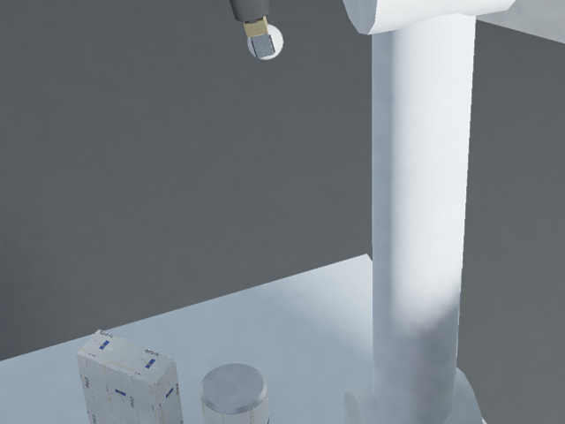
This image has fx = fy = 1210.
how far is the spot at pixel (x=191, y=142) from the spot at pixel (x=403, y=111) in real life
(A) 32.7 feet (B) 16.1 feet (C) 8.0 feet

(C) 8.0 feet

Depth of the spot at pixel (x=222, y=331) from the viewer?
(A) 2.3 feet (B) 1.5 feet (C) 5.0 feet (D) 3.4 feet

(C) 5.0 feet

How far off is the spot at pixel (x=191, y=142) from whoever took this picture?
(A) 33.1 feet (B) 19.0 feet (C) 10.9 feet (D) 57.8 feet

(C) 10.9 feet

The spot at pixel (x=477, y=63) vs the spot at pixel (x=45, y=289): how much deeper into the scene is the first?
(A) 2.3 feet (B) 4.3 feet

(A) 2.3 feet

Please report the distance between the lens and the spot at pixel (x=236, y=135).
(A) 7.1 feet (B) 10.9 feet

(B) 10.9 feet

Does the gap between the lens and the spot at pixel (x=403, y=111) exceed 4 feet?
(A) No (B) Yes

(A) No

